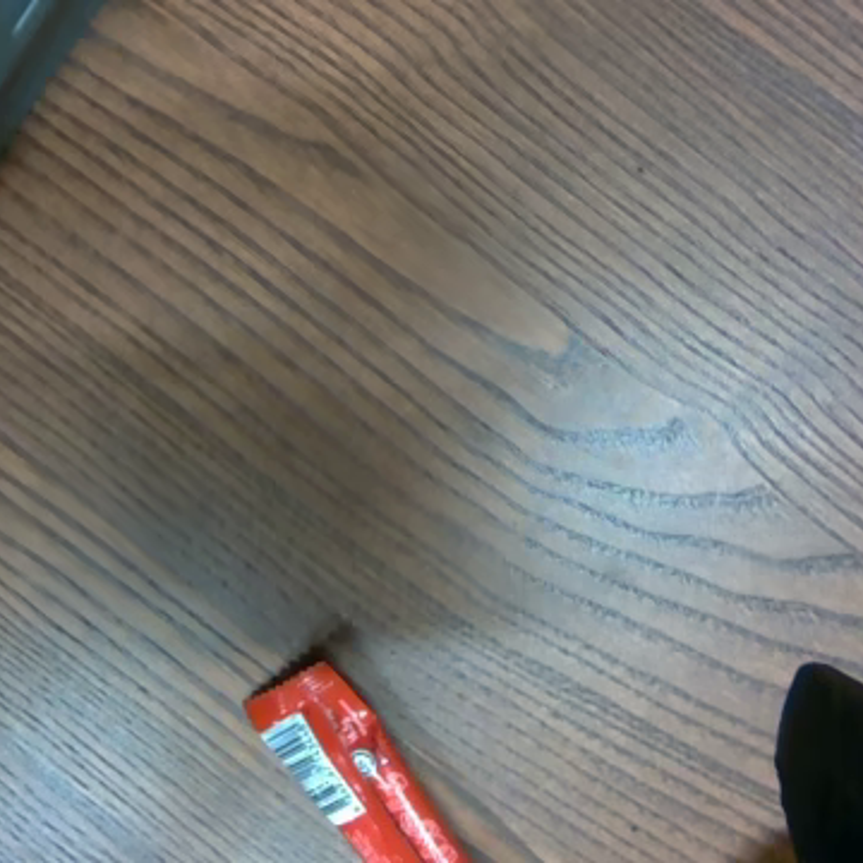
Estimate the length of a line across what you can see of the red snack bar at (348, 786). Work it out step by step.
Actual span ≈ 2.7 cm
Edges: (319, 810), (394, 750)
Apparent span = √((394 − 319)² + (810 − 750)²) = 96 px
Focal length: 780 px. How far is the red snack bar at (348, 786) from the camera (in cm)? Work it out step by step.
Distance = focal length × actual span ÷ apparent span = 780 × 2.7 ÷ 96 = 21.9 cm
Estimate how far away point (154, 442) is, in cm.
22.0
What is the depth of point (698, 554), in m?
0.22
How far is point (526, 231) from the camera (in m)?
0.21
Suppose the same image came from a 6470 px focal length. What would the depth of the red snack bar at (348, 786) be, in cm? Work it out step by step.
Distance = focal length × actual span ÷ apparent span = 6470 × 2.7 ÷ 96 = 182.0 cm
